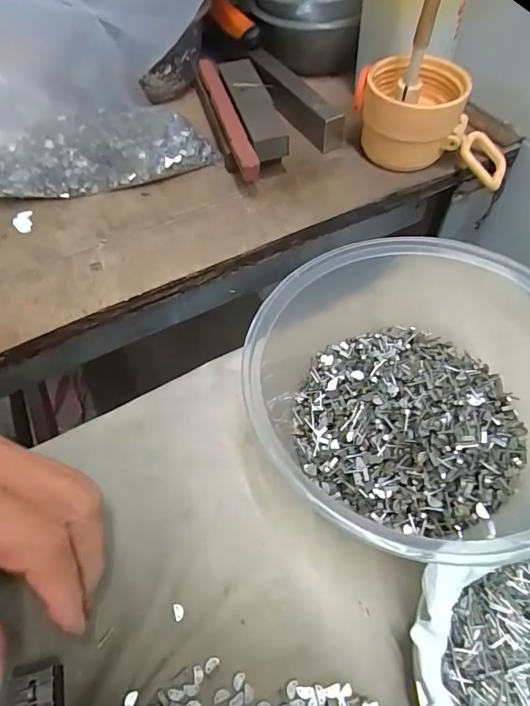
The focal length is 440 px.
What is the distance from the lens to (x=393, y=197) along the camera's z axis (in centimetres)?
29.7

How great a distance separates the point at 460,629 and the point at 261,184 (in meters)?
0.279

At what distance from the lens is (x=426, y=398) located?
0.671 ft

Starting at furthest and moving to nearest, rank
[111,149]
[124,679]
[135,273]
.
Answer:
1. [111,149]
2. [135,273]
3. [124,679]

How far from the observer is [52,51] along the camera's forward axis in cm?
32.1

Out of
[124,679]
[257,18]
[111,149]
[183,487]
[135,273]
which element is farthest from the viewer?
[257,18]

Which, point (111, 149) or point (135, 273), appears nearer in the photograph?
point (135, 273)

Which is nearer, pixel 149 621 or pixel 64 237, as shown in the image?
pixel 149 621

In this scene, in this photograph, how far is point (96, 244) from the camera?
28.3 centimetres

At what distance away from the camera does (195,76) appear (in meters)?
0.367

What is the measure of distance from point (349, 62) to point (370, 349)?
279 millimetres

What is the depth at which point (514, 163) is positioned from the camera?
32.4cm

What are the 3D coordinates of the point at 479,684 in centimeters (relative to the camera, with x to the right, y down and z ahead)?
(8.3, 12.9, 17.2)

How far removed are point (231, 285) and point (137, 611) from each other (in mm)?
207

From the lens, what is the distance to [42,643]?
0.187m

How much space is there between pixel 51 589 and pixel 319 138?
12.07 inches

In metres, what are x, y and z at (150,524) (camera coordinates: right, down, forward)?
(-0.054, 0.081, 0.209)

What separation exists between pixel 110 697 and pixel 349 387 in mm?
164

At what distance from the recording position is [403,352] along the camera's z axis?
228mm

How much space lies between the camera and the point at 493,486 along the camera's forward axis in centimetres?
19.1

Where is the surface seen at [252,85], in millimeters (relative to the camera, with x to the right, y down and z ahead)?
(-9, -191, 316)

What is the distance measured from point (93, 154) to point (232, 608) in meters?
0.296

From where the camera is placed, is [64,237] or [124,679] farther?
[64,237]
